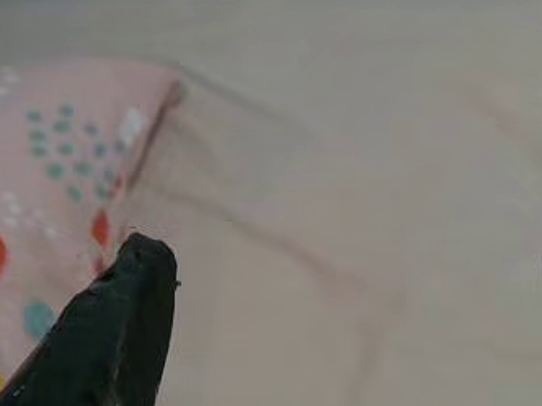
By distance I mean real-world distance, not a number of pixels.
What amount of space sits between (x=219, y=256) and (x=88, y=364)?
0.52 meters

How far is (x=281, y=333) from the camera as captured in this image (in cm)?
52.6

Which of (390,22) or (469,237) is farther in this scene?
(390,22)

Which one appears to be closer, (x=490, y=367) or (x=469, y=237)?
(x=490, y=367)

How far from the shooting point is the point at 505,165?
0.63 m

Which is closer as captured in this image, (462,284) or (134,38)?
(462,284)

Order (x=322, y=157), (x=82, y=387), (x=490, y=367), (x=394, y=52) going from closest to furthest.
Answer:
(x=82, y=387), (x=490, y=367), (x=322, y=157), (x=394, y=52)

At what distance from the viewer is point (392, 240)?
0.58 metres

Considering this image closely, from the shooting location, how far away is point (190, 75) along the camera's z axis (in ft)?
2.60

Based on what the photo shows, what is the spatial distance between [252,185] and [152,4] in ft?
1.28

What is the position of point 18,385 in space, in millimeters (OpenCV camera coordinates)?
(-26, 19, 70)

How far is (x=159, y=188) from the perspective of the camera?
66.7cm

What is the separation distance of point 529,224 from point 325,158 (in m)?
0.20

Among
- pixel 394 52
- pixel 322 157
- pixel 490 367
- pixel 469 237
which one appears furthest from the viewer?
pixel 394 52

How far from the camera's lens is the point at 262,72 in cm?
78.3

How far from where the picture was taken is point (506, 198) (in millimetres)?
602

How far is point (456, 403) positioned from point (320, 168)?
0.892 feet

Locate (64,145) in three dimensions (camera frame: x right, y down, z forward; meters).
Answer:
(-0.171, -0.047, 0.562)

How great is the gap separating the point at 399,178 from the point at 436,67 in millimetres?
195

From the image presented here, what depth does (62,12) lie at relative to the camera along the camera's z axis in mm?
931

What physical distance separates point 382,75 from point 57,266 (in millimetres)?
431

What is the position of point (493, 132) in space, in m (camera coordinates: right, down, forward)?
(0.226, -0.071, 0.672)

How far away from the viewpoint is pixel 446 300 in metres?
0.53
